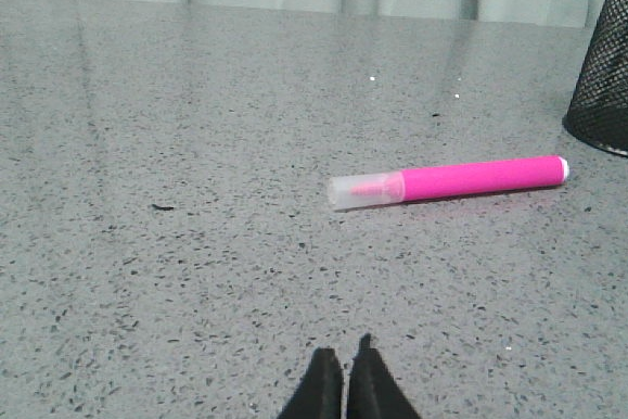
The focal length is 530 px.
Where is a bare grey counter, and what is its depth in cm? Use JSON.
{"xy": [195, 268], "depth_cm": 20.9}
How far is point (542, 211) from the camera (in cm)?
26.7
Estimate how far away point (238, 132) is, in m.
0.311
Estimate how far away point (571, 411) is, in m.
0.168
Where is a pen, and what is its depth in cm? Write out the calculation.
Location: (449, 181)
Edge pixels: (446, 165), (450, 197)
Size in pixels = √((450 − 446)² + (197 − 165)²) = 32 px
Physical size ≈ 1.6 cm
Distance from the camera = focal length × physical size ÷ size in pixels = 530 × 1.6 ÷ 32 = 26.5 cm
